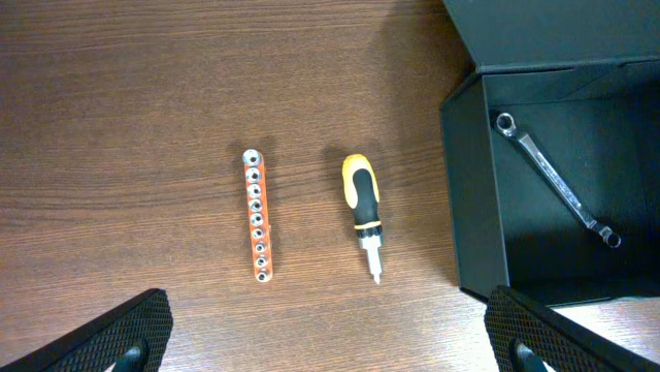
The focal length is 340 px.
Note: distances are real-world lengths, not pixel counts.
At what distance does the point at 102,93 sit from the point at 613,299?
47.0cm

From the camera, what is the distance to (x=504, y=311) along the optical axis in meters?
0.086

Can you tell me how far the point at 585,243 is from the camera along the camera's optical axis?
326 millimetres

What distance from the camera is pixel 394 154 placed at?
12.98 inches

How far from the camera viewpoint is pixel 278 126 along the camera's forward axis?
32.8cm

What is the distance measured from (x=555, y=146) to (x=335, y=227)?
236 millimetres

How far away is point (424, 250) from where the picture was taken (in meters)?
0.322

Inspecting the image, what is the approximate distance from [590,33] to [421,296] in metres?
0.268

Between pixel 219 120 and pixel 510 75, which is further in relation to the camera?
pixel 219 120

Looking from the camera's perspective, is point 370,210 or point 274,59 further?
point 274,59

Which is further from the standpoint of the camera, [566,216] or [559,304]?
[566,216]

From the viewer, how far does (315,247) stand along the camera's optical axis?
318mm

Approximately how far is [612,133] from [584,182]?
60 millimetres

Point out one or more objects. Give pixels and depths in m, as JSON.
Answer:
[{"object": "yellow-handled screwdriver", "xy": [363, 211], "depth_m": 0.296}, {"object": "orange bit rail", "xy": [258, 215], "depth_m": 0.303}]

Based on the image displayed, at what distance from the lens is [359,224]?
30.1 cm

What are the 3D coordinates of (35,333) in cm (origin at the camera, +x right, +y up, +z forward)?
(-26.8, -13.2, 30.1)

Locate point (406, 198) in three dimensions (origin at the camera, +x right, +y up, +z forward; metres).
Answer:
(0.074, -0.011, 0.326)

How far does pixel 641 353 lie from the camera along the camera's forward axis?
0.320 metres
